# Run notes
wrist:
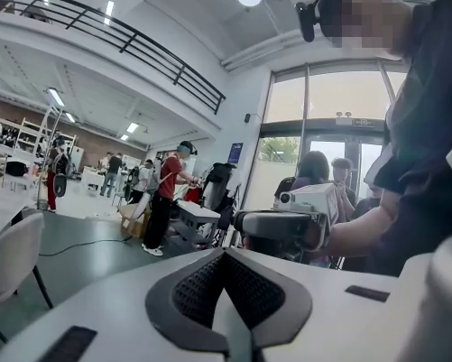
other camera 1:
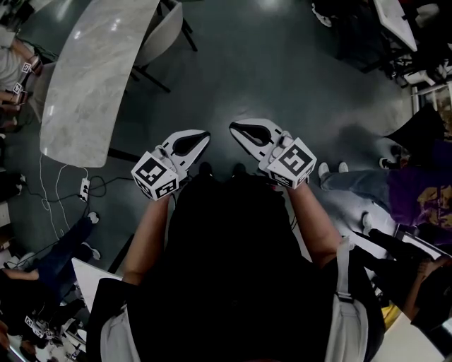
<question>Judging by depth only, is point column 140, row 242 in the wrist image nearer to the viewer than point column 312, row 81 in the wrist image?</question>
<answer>Yes</answer>
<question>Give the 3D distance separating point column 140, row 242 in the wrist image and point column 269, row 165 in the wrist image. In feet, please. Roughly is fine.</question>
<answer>9 ft</answer>
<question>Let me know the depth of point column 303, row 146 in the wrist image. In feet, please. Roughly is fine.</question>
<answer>7 ft</answer>
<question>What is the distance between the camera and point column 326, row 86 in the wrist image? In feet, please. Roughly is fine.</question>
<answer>7 ft</answer>
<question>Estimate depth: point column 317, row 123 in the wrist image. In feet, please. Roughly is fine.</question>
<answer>7 ft</answer>
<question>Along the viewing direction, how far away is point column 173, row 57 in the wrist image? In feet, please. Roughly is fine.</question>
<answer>8 ft</answer>
